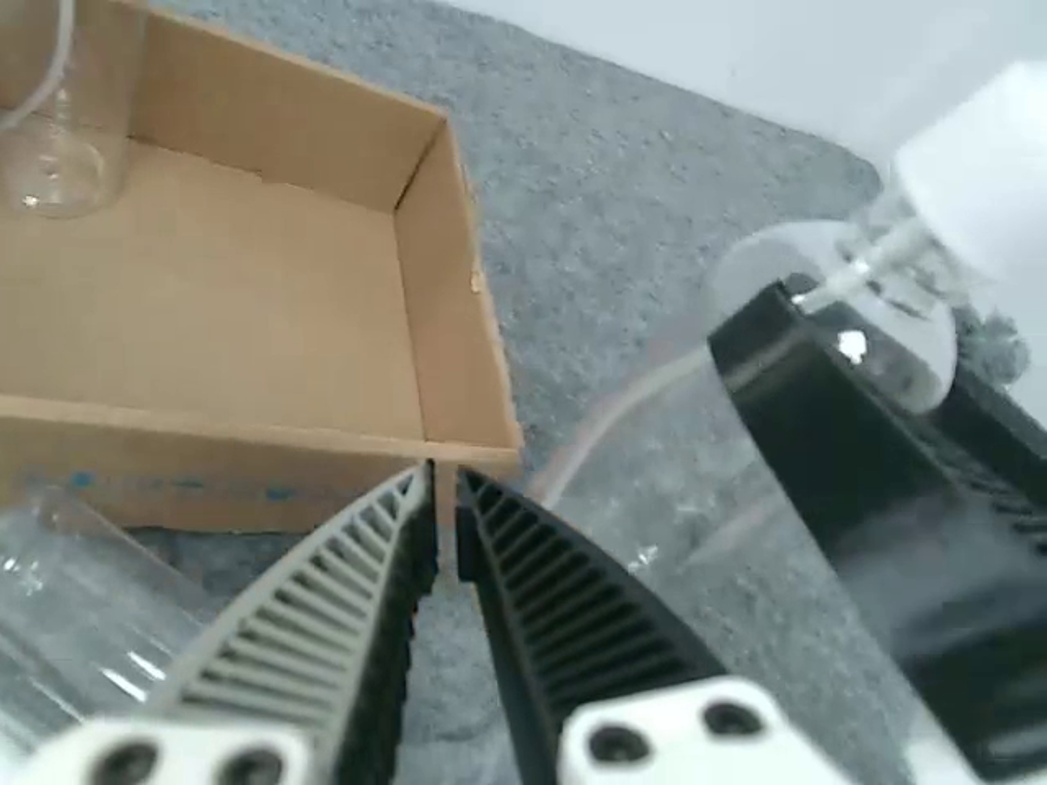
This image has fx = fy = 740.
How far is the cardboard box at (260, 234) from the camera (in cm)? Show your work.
Physical size ~ 16.0 cm
Endpoints: (260, 44), (260, 529)
Size in the image = 529 - 44 = 485 px
Depth = focal length * physical size / size in the image = 740 * 16.0 / 485 = 24.4 cm
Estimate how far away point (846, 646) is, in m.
0.327
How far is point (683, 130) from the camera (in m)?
0.543
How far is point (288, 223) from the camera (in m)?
0.285
